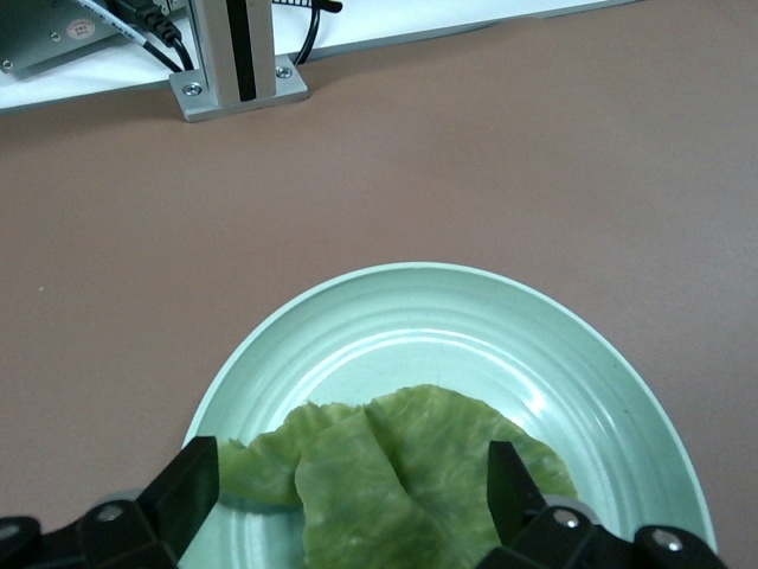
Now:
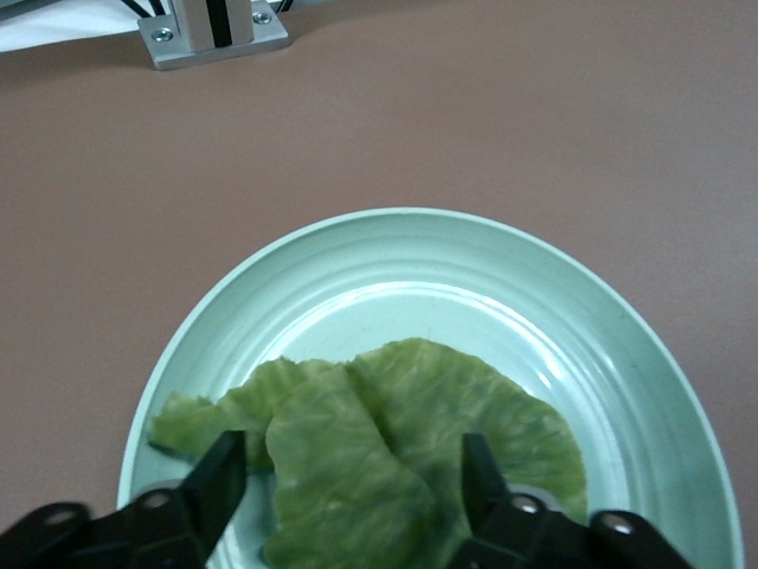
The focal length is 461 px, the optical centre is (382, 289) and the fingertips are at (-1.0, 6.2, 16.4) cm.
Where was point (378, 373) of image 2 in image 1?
[392, 417]
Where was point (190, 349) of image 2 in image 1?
[225, 394]
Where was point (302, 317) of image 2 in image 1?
[324, 362]
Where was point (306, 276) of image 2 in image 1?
[327, 324]
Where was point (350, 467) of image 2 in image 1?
[370, 506]
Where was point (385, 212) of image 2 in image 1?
[400, 267]
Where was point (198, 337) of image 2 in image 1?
[232, 383]
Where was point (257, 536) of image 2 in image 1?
[285, 568]
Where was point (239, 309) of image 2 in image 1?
[268, 357]
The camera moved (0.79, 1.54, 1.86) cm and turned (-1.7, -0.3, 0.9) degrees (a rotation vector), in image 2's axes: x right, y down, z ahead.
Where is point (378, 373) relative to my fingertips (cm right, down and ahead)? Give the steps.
Match in image 1: (392, 417)
Lens distortion: small
Without the rotation = (392, 417) rotated by (1.7, 0.3, -0.9) degrees = (396, 402)
Disparity in y = 402 - 373 = 29 px
Pixels from centre = 402 - 289 = 113 px
Depth = (focal length * move down - pixels from centre * move ahead) / disparity = (461 * 1.54 - 113 * 1.86) / 29 = (709.94 - 210.18) / 29 = 499.76 / 29 = 17.2 cm
Right of the camera = (x - centre x) * depth / focal length = (378 - 382) * 17.2 / 461 = -0.1 cm
Down from the camera = (y - centre y) * depth / focal length = (373 - 289) * 17.2 / 461 = 3.1 cm
From the fingertips = (right, down, depth) - fingertips = (-0.1, 3.1, 17.2) - (-1.0, 6.2, 16.4) = (0.9, -3.1, 0.8) cm
If I closed now, would that point be between the fingertips? no
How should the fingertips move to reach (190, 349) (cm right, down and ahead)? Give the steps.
Match in image 1: (225, 394)
Lens distortion: small
Without the rotation = (225, 394) rotated by (1.7, 0.3, -0.9) degrees = (230, 382)
Disparity in x = 230 - 190 = 40 px
Pixels from centre = 230 - 382 = -152 px
Depth = (focal length * move right - pixels from centre * move ahead) / disparity = (461 * 0.79 - (-152) * 1.86) / 40 = (364.19 - (-282.72)) / 40 = 646.91 / 40 = 16.2 cm
Right of the camera = (x - centre x) * depth / focal length = (190 - 382) * 16.2 / 461 = -6.7 cm
Down from the camera = (y - centre y) * depth / focal length = (349 - 289) * 16.2 / 461 = 2.1 cm
From the fingertips = (right, down, depth) - fingertips = (-6.7, 2.1, 16.2) - (-1.0, 6.2, 16.4) = (-5.7, -4.1, -0.2) cm
If I closed now, would that point be between the fingertips? no
